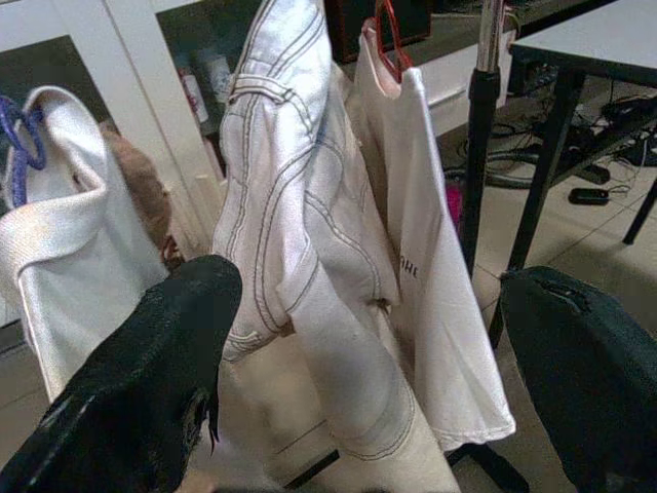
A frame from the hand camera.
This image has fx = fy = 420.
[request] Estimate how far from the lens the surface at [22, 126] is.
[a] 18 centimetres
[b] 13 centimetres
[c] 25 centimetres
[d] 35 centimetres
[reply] [c] 25 centimetres
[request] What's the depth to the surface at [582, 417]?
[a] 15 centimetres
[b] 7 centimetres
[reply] [b] 7 centimetres
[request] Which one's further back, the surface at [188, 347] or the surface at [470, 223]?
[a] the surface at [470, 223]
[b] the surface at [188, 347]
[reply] [a] the surface at [470, 223]
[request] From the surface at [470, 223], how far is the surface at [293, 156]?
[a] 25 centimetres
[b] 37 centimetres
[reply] [b] 37 centimetres
